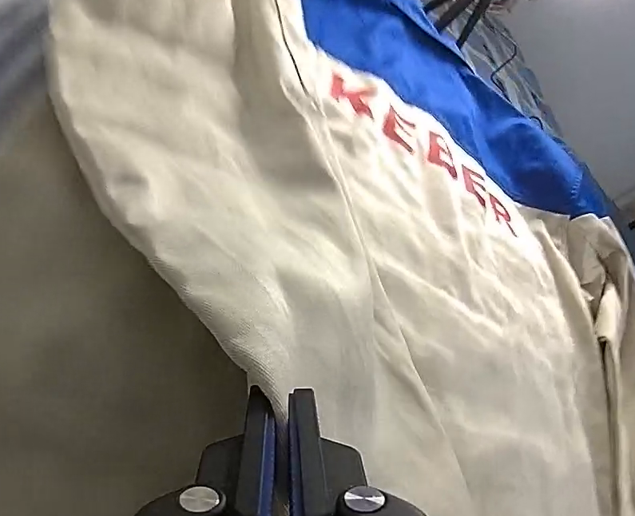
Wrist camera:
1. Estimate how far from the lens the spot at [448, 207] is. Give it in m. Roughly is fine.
Around 0.42m
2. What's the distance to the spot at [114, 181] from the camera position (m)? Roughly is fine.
Around 0.17m
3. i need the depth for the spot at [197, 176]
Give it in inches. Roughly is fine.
Around 7in
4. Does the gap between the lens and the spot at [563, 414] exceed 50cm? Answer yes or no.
No
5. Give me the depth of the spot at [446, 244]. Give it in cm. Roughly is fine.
Around 39cm
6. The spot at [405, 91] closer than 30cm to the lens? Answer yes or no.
No
